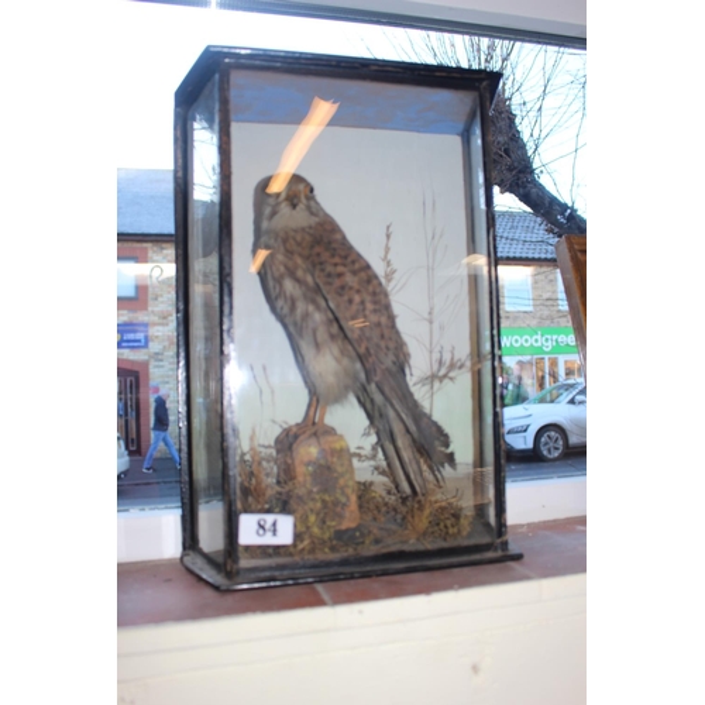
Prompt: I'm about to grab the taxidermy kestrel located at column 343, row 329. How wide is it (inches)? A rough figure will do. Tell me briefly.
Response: 4 inches

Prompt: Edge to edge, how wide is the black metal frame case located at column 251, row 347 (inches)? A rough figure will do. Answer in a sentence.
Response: That'd be about 11 inches.

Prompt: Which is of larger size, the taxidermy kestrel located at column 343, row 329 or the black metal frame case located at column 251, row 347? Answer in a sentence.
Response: The black metal frame case wins.

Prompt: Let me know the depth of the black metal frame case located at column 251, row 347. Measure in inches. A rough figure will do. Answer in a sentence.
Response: Its depth is about 33 inches.

